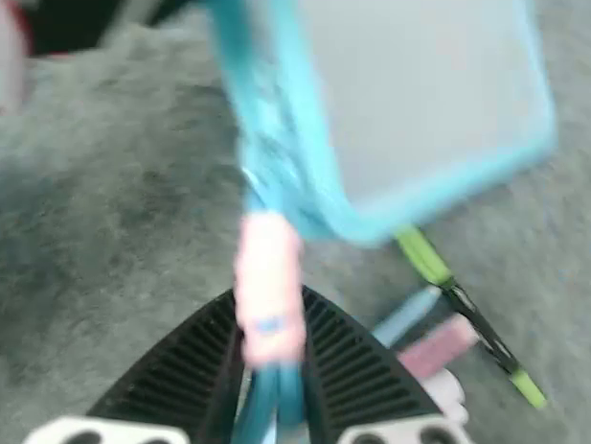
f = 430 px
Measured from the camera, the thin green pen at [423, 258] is 25.5 centimeters away.
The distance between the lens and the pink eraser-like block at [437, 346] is 24.8 centimeters.
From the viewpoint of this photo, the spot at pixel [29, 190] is 25.3 centimeters away.
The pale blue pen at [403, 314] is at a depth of 25.1 centimeters.
